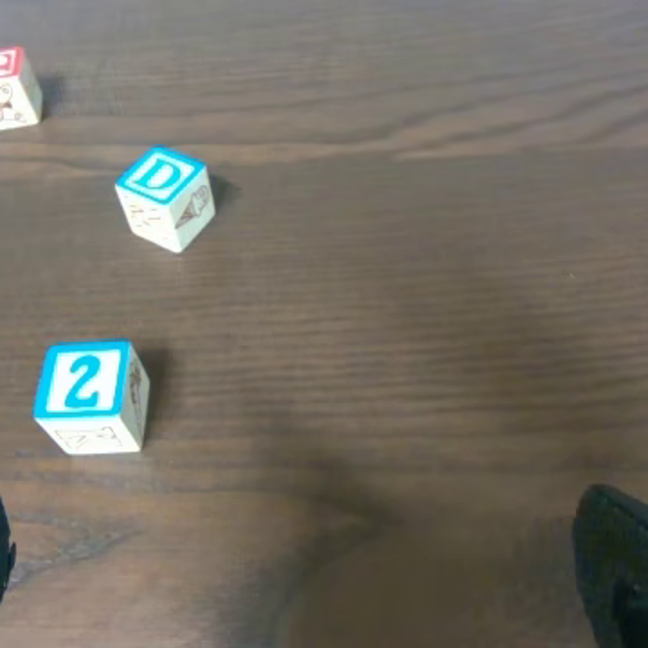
Which edge of the photo, right or left, is the cube @ (2, 87) nearer to? left
For an observer way out past the block @ (94, 378) and the cube @ (2, 87), facing the camera, which would be the background object, the cube @ (2, 87) or the block @ (94, 378)? the block
If y grows downward from the top of the photo, does the cube @ (2, 87) have a bigger y than the block @ (94, 378)? no
If the camera fired its flash, would the cube @ (2, 87) catch more of that light than the block @ (94, 378)? no
If the left half of the photo were blacked out, could you still see the cube @ (2, 87)? no
